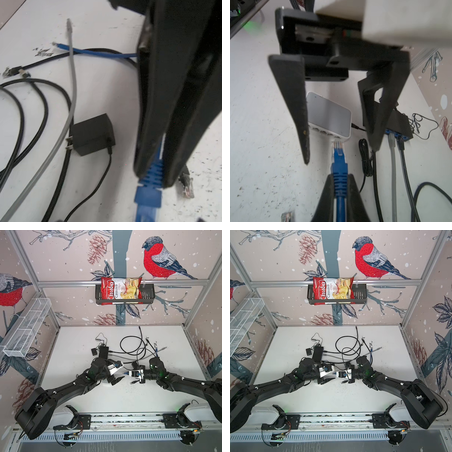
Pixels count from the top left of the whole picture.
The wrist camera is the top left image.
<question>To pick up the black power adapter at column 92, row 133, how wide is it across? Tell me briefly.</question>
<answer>I'd put it at 55 millimeters.</answer>
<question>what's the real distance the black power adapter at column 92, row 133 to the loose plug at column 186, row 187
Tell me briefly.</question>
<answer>~121 millimeters</answer>
